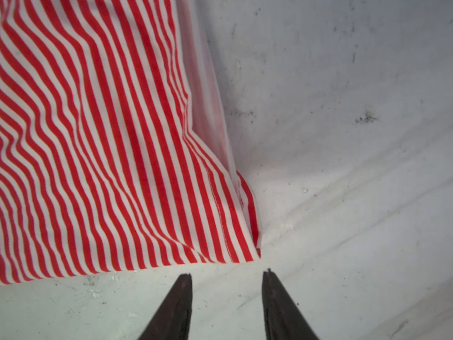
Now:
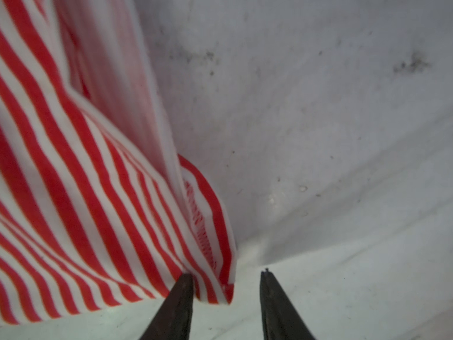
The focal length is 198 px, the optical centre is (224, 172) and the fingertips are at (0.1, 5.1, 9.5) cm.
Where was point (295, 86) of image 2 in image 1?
[298, 129]
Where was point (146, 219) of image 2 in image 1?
[207, 204]
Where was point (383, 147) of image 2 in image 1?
[355, 166]
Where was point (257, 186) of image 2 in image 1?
[276, 187]
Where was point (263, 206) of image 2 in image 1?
[280, 201]
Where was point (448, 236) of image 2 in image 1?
[412, 231]
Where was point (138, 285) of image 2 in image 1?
[195, 251]
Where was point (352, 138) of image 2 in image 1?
[335, 160]
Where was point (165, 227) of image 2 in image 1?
[219, 209]
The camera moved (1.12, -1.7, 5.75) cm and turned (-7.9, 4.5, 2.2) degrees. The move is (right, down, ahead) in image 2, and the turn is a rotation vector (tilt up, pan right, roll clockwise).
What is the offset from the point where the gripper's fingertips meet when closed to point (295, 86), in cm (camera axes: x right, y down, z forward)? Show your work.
In image 1: (298, 129)
Lens distortion: small
Without the rotation = (298, 129) rotated by (7.9, -4.5, -2.2) degrees = (281, 98)
Disparity in x = 281 - 295 = -14 px
Pixels from centre = 281 - 224 = 57 px
Depth = (focal length * move right - pixels from centre * move ahead) / disparity = (198 * 1.12 - 57 * 5.75) / (-14) = (221.76 - 327.75) / (-14) = -105.99 / (-14) = 7.6 cm
Right of the camera: about 2.7 cm
Down from the camera: about -3.1 cm
Offset = (right, down, depth) - fingertips = (2.7, -3.1, 7.6) - (0.1, 5.1, 9.5) = (2.6, -8.2, -1.9) cm
Between the fingers? no
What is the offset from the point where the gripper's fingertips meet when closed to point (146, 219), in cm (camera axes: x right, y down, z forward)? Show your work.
In image 1: (207, 204)
Lens distortion: small
Without the rotation = (207, 204) rotated by (7.9, -4.5, -2.2) degrees = (192, 178)
Disparity in x = 192 - 146 = 46 px
Pixels from centre = 192 - 224 = -32 px
Depth = (focal length * move right - pixels from centre * move ahead) / disparity = (198 * 1.12 - (-32) * 5.75) / 46 = (221.76 - (-184)) / 46 = 405.76 / 46 = 8.8 cm
Right of the camera = (x - centre x) * depth / focal length = (146 - 224) * 8.8 / 198 = -3.5 cm
Down from the camera = (y - centre y) * depth / focal length = (219 - 172) * 8.8 / 198 = 2.1 cm
Offset = (right, down, depth) - fingertips = (-3.5, 2.1, 8.8) - (0.1, 5.1, 9.5) = (-3.6, -3.0, -0.7) cm
Between the fingers? no
